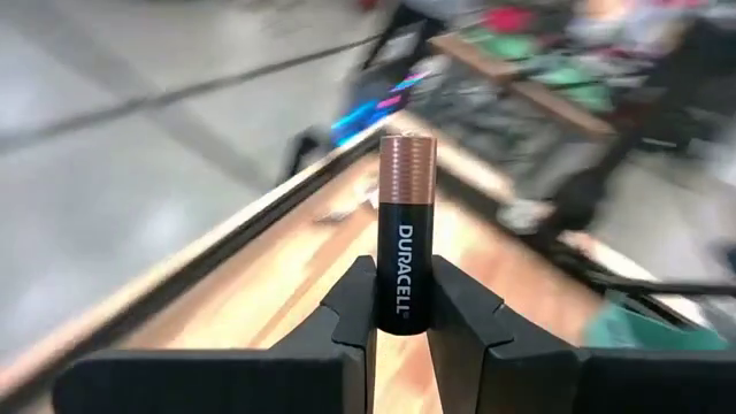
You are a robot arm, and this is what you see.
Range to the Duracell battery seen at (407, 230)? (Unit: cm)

The distance from the camera to the Duracell battery seen at (407, 230) is 9.0cm.

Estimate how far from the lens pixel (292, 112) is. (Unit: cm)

The camera sees pixel (292, 112) at a depth of 233.8cm.

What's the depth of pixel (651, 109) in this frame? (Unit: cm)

The distance from the camera to pixel (651, 109) is 48.5cm.

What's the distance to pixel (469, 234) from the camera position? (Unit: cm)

Pixel (469, 234) lies at roughly 65.5cm from the camera.

